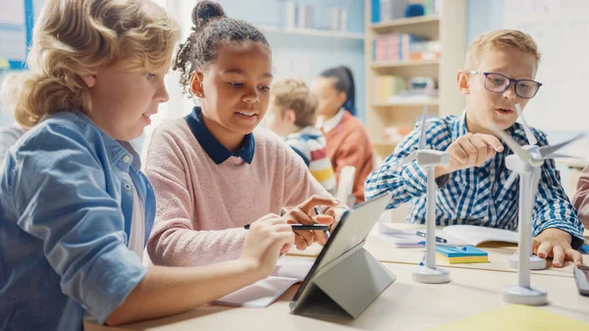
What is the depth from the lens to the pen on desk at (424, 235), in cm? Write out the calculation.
Edge pixels: (415, 232), (447, 242)
True span parallel to the image plane: about 8.1 cm
Apparent span = sqrt((447 - 415)^2 + (242 - 232)^2) = 34 px
Focal length: about 580 px
Depth = focal length * true span / apparent span = 580 * 8.1 / 34 = 138.2 cm
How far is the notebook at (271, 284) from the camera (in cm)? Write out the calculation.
Edge pixels: (214, 302), (313, 261)
True span parallel to the image plane: about 19.8 cm
Apparent span = sqrt((313 - 214)^2 + (302 - 261)^2) = 107 px
Depth = focal length * true span / apparent span = 580 * 19.8 / 107 = 107.3 cm
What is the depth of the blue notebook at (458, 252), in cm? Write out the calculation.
Edge pixels: (436, 251), (486, 252)
True span parallel to the image plane: about 11.3 cm
Apparent span = sqrt((486 - 436)^2 + (252 - 251)^2) = 50 px
Depth = focal length * true span / apparent span = 580 * 11.3 / 50 = 131.1 cm
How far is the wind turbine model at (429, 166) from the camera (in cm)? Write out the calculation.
Edge pixels: (427, 105), (426, 283)
True span parallel to the image plane: about 34.1 cm
Apparent span = sqrt((427 - 426)^2 + (283 - 105)^2) = 178 px
Depth = focal length * true span / apparent span = 580 * 34.1 / 178 = 111.1 cm
